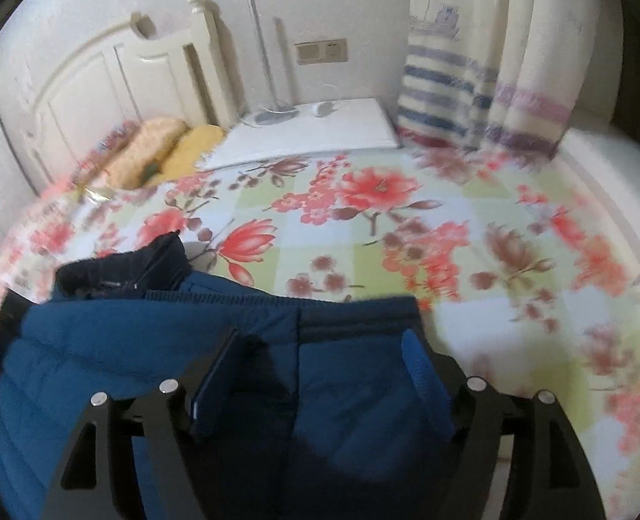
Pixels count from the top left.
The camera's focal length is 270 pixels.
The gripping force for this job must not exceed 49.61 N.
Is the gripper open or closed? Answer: It is open
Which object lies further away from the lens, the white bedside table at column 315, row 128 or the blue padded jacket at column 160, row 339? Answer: white bedside table
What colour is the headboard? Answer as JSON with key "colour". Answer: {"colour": "white"}
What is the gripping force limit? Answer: The gripping force limit is 49.61 N.
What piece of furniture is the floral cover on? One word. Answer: Bed
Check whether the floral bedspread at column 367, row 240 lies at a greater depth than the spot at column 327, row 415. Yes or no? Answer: yes
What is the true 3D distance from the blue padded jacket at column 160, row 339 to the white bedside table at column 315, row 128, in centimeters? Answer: 75.8
